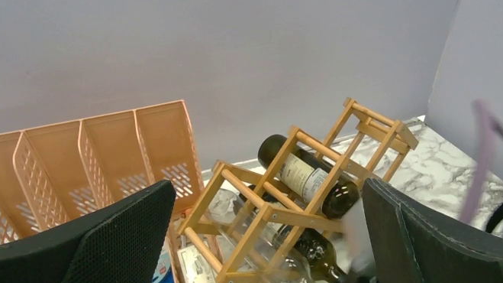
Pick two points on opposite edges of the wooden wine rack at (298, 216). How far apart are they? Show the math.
Actual size ≈ 39.3 cm
Edge pixels: (199, 251), (390, 119)
Apparent size = sqrt((390 - 199)^2 + (251 - 119)^2) = 232 px
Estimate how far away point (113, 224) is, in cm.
9.5
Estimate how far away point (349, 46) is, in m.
0.81
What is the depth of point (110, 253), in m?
0.09
